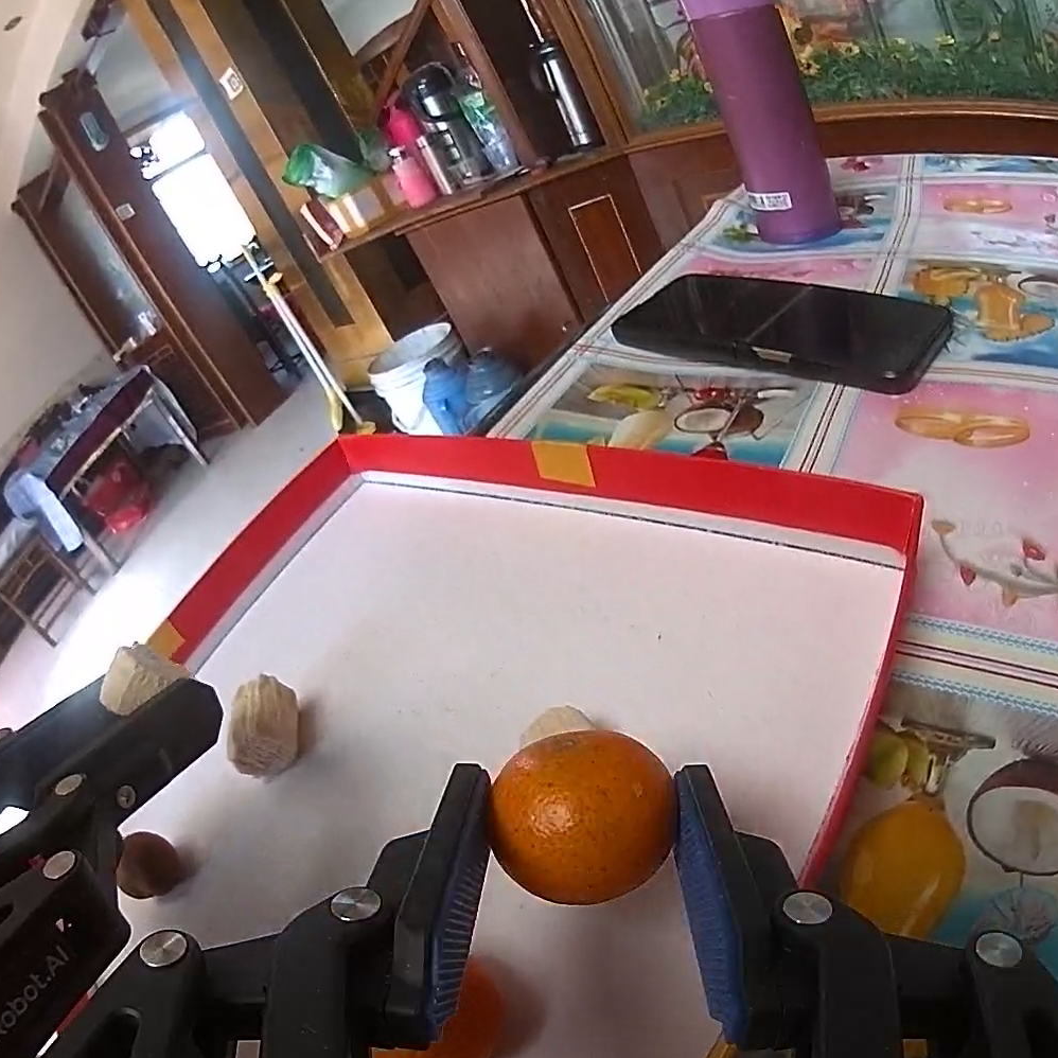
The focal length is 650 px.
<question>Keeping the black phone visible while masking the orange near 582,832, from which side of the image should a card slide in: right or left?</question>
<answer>left</answer>
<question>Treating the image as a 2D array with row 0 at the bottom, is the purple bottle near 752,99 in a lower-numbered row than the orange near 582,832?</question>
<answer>no</answer>
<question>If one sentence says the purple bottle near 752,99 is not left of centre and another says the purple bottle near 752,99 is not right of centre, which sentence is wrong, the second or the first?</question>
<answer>the second</answer>
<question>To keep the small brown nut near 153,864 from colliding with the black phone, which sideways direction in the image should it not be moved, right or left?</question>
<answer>right</answer>
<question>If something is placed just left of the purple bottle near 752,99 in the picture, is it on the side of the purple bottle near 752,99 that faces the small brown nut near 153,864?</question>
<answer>yes</answer>
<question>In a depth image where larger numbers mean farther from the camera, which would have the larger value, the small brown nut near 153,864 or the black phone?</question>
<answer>the black phone</answer>
